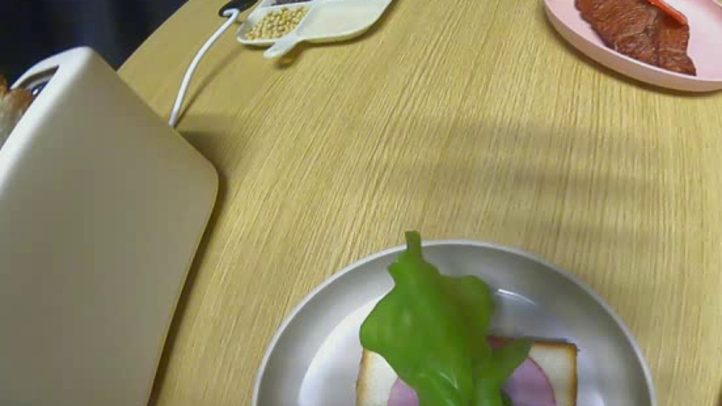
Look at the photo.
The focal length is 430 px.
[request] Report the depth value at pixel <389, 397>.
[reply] 19.2 cm
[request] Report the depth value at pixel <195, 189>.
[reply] 28.2 cm
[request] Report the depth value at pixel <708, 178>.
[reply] 23.0 cm
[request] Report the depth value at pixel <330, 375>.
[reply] 22.2 cm
